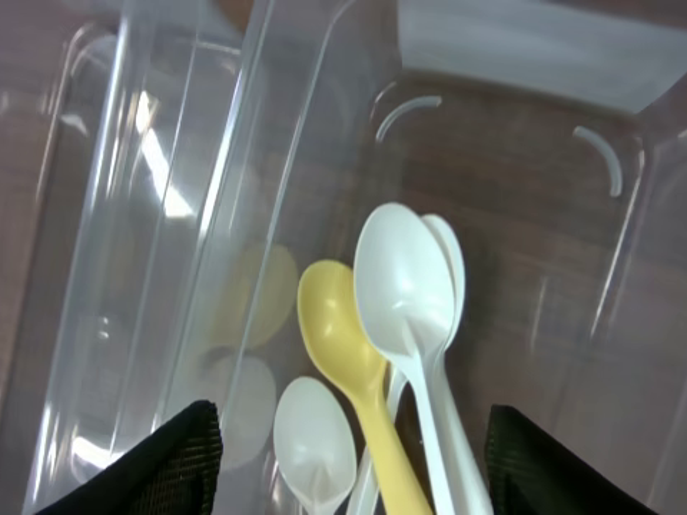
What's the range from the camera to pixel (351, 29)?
20.3cm
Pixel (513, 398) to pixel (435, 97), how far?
13.0cm
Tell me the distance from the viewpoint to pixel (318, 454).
19.5cm
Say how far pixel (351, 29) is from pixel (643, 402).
19.7cm
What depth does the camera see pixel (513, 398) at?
19.2cm
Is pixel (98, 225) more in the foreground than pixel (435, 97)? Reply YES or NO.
NO
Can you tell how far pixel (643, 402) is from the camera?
18.1cm
